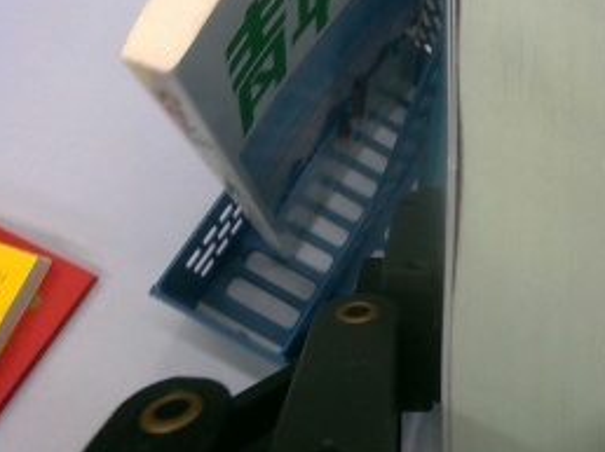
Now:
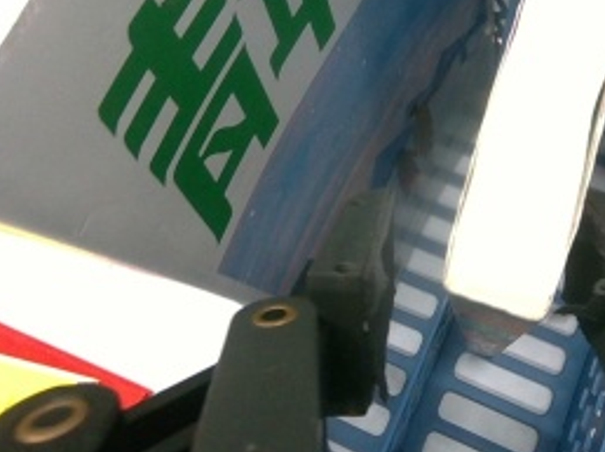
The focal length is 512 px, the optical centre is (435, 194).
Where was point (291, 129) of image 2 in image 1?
[290, 79]
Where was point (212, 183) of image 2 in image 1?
[250, 101]
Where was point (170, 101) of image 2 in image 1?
[249, 50]
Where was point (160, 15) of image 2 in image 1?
[258, 6]
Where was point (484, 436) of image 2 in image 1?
hidden
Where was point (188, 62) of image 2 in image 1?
[260, 31]
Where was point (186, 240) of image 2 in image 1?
[232, 130]
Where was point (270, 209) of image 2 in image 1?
[269, 127]
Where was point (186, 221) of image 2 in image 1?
[235, 119]
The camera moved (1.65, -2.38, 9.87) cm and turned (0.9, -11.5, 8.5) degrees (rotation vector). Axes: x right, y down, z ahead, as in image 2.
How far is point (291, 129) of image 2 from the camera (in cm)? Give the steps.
In image 1: (290, 79)
Lens distortion: small
Without the rotation = (290, 79) rotated by (-0.9, 11.5, -8.5) degrees = (382, 106)
Disparity in x = 382 - 291 = 91 px
Pixels from centre = 382 - 435 = -53 px
Depth = (focal length × move right - pixels from centre × move ahead) / disparity = (512 × 1.65 - (-53) × 9.87) / 91 = (844.8 - (-523.11)) / 91 = 1367.91 / 91 = 15.0 cm
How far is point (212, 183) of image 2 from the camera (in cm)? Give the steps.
In image 1: (250, 101)
Lens distortion: small
Without the rotation = (250, 101) rotated by (-0.9, 11.5, -8.5) degrees = (349, 133)
Disparity in x = 349 - 212 = 137 px
Pixels from centre = 349 - 435 = -86 px
Depth = (focal length × move right - pixels from centre × move ahead) / disparity = (512 × 1.65 - (-86) × 9.87) / 137 = (844.8 - (-848.82)) / 137 = 1693.62 / 137 = 12.4 cm
